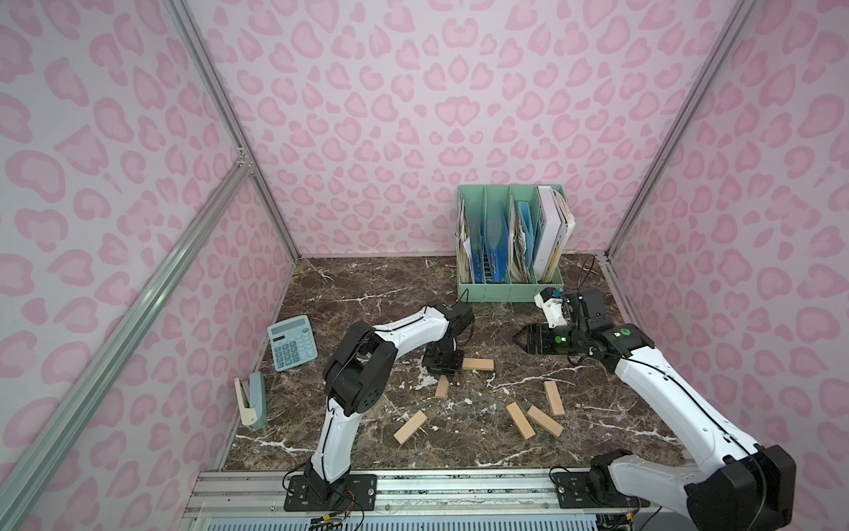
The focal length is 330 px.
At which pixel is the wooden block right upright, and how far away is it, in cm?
(554, 398), 88.4 cm
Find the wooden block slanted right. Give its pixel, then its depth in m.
(537, 415), 0.852 m
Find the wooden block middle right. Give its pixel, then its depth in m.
(518, 415), 0.853 m
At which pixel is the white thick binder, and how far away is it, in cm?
(547, 262), 106.3 cm
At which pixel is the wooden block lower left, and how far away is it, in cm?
(417, 419), 85.1 cm
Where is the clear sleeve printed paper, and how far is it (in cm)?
(467, 196), 106.6 cm
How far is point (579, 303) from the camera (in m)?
0.63
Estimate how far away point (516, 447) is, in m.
0.81
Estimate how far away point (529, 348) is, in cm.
71.3
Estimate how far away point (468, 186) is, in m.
1.04
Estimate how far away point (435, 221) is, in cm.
116.7
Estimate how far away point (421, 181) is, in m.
1.05
